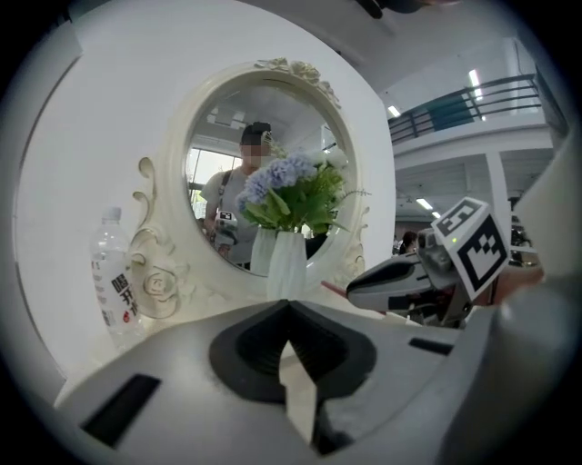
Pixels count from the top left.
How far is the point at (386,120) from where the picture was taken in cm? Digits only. 65.6
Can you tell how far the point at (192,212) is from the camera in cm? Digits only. 21.6
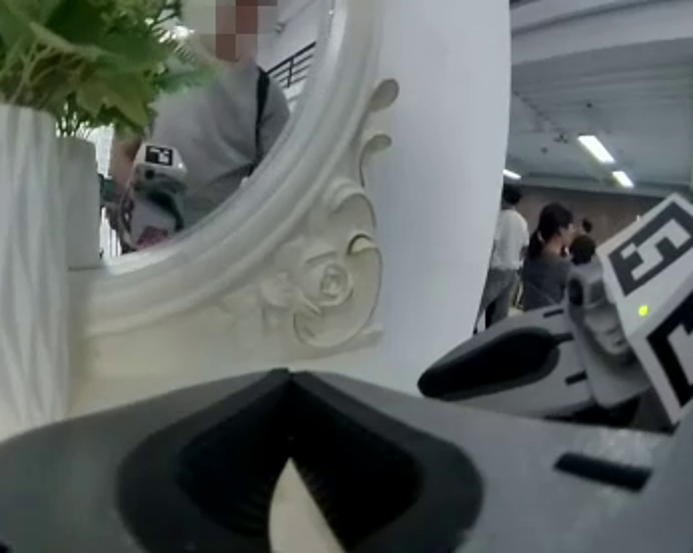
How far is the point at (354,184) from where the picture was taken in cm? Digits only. 30.3
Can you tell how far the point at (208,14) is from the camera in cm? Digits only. 12.2
